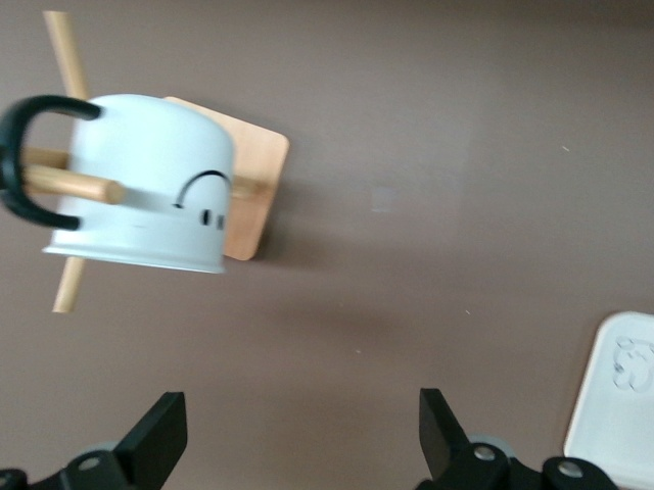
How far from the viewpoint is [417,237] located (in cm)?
47.7

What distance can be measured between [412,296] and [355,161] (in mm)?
178

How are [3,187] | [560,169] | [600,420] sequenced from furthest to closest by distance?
[600,420], [560,169], [3,187]

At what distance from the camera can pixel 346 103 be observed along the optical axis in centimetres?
46.0

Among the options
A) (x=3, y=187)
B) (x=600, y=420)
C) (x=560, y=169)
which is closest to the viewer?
(x=3, y=187)

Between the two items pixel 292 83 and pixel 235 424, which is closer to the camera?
pixel 292 83

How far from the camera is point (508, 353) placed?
490mm

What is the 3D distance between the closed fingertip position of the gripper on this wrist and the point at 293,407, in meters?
0.39

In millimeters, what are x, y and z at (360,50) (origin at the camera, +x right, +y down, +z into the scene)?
(34, -228, 450)

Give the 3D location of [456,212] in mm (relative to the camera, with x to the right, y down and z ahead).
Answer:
(150, -43, 469)

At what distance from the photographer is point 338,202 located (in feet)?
1.57

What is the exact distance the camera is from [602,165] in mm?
450

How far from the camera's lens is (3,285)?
1.723 ft

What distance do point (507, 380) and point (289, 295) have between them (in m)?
0.29

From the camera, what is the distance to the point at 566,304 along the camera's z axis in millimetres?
476

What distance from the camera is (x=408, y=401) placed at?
508 mm

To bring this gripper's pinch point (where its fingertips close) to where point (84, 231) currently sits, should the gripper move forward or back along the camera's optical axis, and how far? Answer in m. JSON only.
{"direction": "forward", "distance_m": 0.027}

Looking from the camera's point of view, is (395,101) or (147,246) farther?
(395,101)

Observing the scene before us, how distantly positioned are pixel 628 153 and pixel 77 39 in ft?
2.16

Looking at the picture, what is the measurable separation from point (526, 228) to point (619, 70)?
196 millimetres

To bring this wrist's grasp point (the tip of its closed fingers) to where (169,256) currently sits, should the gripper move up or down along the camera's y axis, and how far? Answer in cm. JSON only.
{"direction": "up", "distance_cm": 5.8}

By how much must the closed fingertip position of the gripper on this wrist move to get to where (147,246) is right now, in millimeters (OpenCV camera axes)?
(-80, -64, 32)

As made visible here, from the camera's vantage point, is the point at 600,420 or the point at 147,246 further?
the point at 600,420

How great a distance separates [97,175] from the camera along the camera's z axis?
0.632 ft

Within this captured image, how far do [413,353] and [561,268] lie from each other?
0.672 feet

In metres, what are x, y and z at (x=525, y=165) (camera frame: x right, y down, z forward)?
(0.226, -0.097, 0.456)

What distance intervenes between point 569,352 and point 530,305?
0.256ft
